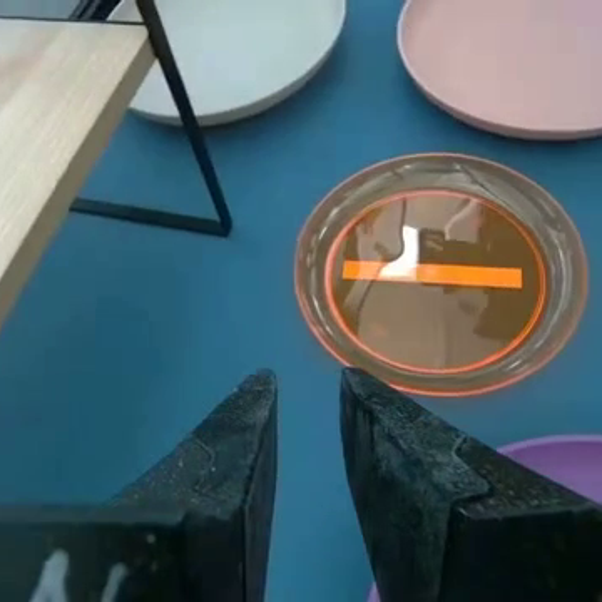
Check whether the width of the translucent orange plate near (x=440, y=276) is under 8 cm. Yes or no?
No
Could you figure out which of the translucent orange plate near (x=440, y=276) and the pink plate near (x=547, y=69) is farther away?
The pink plate
